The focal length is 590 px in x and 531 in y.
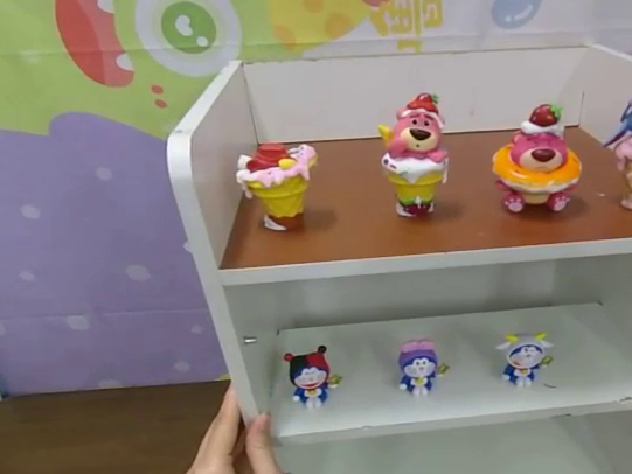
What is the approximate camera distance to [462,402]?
16.28 inches

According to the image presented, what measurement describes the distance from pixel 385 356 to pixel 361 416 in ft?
0.245

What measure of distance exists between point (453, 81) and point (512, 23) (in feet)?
0.236

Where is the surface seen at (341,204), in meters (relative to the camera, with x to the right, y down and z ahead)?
(0.018, -0.024, 0.406)

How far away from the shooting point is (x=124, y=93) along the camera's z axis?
1.814 feet

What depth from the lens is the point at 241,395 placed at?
0.388 meters

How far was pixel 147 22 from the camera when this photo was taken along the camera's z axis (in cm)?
52.2

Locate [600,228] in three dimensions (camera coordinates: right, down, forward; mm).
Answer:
(180, -7, 355)

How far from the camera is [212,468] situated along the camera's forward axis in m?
0.354

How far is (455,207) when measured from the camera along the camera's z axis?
392 millimetres

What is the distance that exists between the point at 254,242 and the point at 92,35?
27.2cm

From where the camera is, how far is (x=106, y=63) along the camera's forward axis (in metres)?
0.539

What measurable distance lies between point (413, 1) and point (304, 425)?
0.390 meters

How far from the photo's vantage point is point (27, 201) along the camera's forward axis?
60.7cm

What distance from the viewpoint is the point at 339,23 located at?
0.518 metres

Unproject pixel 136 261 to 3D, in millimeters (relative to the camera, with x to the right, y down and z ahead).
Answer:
(-181, 30, 640)
